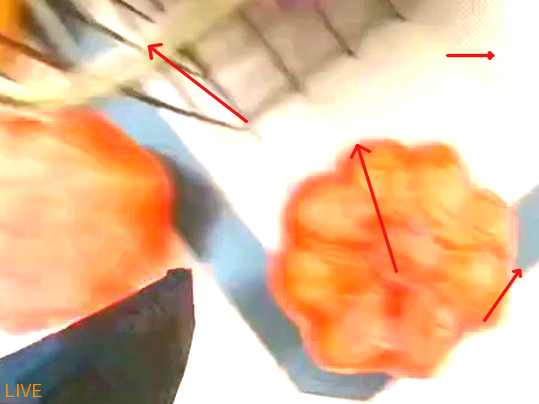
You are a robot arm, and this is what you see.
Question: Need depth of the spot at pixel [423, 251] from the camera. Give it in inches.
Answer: 5.5 in

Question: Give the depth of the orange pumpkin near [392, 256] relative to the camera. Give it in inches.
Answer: 5.5 in

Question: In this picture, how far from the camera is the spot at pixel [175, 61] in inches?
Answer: 8.6 in

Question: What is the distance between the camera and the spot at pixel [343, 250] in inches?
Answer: 5.7 in

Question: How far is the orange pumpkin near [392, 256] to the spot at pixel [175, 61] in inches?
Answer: 5.2 in

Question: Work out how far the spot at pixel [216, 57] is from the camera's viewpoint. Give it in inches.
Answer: 8.5 in

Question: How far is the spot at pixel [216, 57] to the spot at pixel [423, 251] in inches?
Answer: 4.9 in

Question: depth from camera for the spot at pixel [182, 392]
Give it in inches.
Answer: 8.0 in

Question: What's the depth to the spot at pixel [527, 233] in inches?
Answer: 7.3 in

